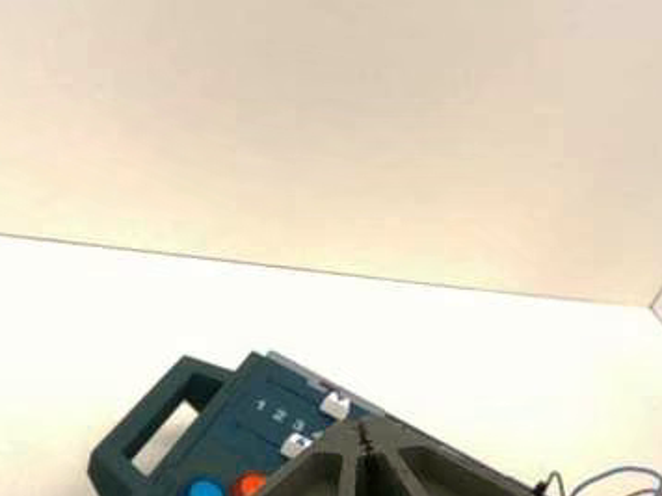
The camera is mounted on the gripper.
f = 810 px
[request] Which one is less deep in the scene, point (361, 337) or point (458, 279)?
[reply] Point (361, 337).
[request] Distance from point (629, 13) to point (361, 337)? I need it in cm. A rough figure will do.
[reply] 41 cm.
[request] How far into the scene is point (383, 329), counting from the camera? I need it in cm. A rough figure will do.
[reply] 82 cm.
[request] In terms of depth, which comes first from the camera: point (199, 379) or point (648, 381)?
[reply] Point (199, 379).
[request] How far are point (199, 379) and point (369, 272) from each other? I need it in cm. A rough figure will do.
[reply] 37 cm.
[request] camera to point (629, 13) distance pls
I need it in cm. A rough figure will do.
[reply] 80 cm.
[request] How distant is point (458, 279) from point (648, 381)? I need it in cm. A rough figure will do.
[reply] 24 cm.
